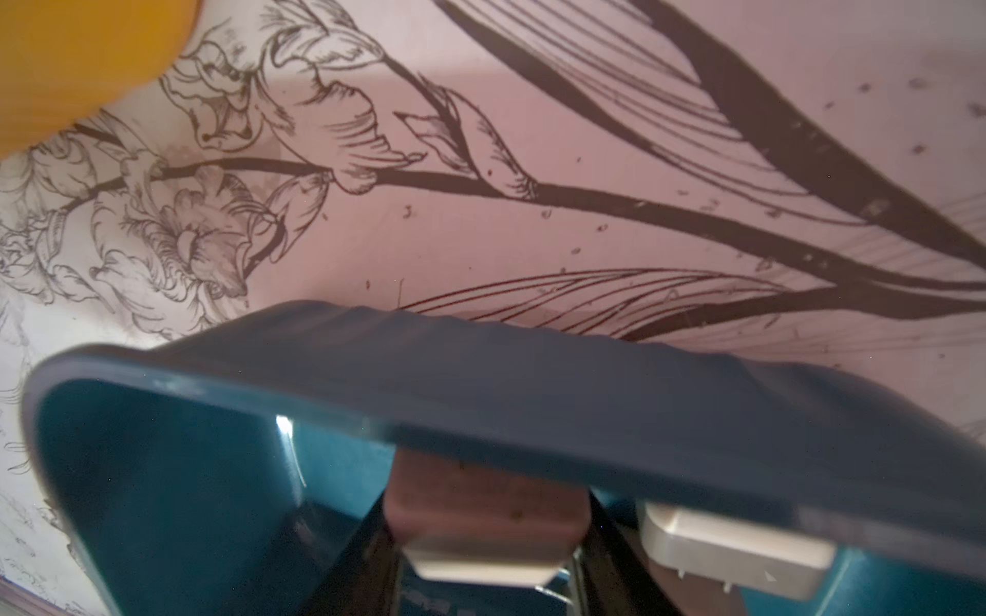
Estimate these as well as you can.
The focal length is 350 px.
How far must the fingertips go to be at the pink plug at (485,512)? (in m) Leave out the unit. -> 0.033
